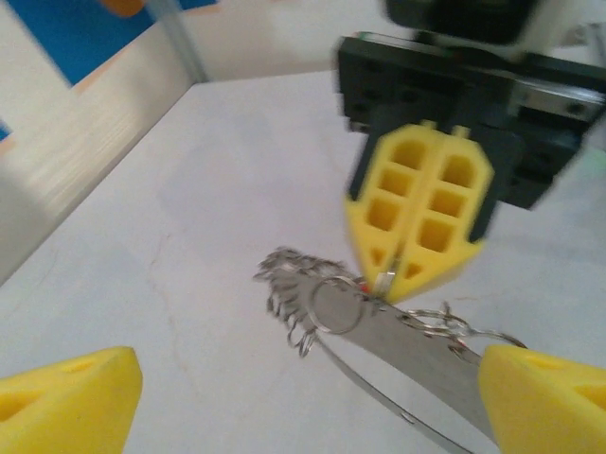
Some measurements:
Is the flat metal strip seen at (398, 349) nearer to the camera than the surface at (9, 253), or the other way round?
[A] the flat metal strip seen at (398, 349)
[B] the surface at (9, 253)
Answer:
A
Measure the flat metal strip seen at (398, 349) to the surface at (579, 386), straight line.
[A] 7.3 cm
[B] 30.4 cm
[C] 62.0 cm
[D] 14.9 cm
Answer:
A
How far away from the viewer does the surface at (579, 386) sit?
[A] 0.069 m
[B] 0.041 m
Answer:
A
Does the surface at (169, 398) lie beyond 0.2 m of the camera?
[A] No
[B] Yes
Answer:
B
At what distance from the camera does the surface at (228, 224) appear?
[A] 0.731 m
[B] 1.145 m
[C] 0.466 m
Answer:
C
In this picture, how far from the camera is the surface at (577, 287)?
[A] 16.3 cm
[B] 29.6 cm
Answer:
B
